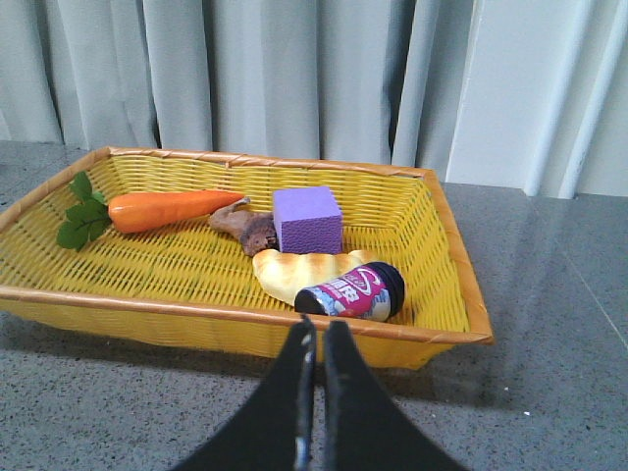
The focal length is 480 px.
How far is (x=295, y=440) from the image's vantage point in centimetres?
6.8

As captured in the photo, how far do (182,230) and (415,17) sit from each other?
15.36 inches

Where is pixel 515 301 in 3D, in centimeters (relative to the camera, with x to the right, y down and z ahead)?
(19.1, 7.4, 46.5)

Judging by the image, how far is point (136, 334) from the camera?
360 millimetres

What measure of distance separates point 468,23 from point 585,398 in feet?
1.557

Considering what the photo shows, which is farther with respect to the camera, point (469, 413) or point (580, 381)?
point (580, 381)

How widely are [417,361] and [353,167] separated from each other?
0.268m

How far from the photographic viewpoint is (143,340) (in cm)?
37.0

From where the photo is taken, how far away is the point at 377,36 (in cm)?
63.0

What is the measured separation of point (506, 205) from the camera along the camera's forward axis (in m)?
0.659

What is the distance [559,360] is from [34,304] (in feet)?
1.319

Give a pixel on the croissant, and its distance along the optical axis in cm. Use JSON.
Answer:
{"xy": [295, 274], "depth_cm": 40.9}

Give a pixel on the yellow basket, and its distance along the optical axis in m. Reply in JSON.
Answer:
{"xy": [236, 318], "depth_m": 0.307}

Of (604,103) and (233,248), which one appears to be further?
(604,103)

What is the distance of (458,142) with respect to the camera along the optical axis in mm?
691

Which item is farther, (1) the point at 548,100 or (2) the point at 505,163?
(2) the point at 505,163

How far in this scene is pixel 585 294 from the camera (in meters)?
0.483

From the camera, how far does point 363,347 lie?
1.064 ft

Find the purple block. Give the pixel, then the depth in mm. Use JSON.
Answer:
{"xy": [309, 221], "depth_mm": 448}

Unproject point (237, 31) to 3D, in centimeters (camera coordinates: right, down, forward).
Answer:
(-10.8, -26.2, 65.6)
